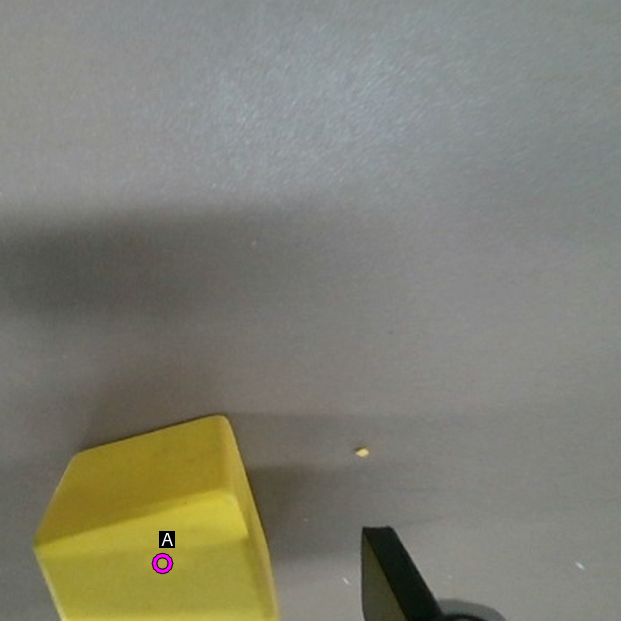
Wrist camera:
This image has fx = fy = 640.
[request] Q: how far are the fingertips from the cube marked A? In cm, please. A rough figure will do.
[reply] 2 cm
